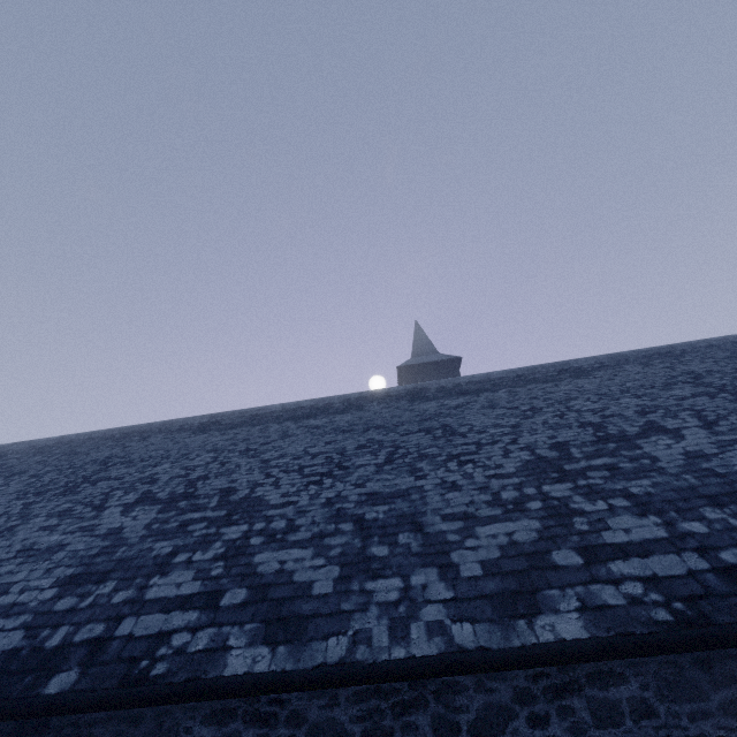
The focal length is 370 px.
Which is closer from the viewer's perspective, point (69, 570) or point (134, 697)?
point (134, 697)

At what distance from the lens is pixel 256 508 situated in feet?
23.3

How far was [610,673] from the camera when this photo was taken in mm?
3764

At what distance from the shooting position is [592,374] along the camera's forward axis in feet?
36.7

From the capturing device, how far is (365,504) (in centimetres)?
670

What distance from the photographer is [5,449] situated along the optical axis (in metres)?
13.2

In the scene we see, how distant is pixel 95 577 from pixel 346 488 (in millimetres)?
4285

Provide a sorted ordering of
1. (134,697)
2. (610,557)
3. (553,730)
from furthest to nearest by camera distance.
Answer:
(610,557)
(134,697)
(553,730)

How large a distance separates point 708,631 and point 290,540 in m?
5.22

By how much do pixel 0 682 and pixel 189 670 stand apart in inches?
95.1

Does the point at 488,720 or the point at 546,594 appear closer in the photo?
the point at 488,720

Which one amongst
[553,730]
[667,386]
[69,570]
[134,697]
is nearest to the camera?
[553,730]

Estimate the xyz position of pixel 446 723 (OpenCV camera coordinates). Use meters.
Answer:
(0.79, 3.61, 3.74)

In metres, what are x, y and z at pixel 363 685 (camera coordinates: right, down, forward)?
(-0.06, 3.43, 3.98)

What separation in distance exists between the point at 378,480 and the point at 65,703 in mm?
5102

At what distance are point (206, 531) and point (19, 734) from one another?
293 cm

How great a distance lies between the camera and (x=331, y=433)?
33.7 ft

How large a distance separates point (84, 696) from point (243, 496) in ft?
12.2

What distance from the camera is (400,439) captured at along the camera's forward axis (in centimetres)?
920

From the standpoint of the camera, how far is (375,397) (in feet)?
40.3

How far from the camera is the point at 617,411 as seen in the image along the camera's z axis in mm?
8508

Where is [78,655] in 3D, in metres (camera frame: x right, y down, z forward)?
(-3.60, 3.57, 4.58)
